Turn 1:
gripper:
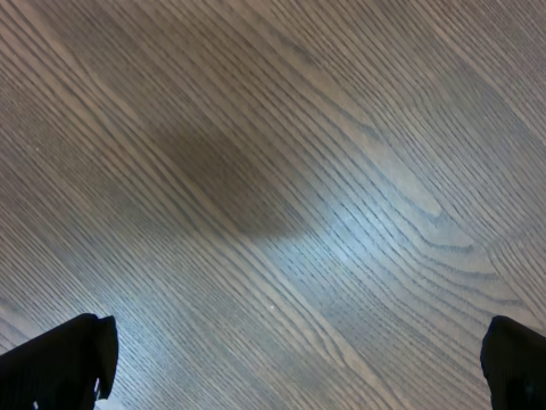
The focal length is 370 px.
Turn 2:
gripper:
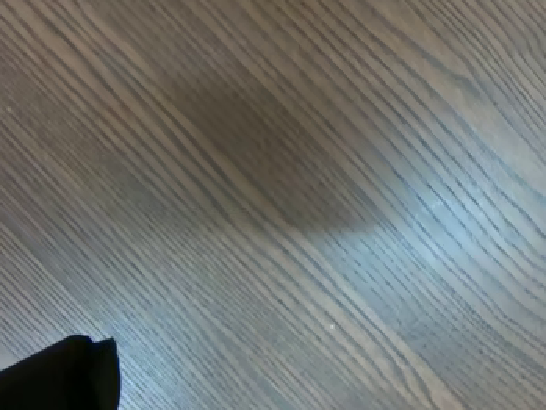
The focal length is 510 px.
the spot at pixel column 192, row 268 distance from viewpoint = 284mm.
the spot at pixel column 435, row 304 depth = 275mm.
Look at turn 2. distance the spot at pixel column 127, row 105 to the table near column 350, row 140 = 116mm.
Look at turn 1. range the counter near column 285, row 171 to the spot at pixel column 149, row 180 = 98mm.
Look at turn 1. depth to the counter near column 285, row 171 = 272mm.
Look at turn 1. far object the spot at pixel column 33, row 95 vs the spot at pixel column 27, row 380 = The spot at pixel column 33, row 95.
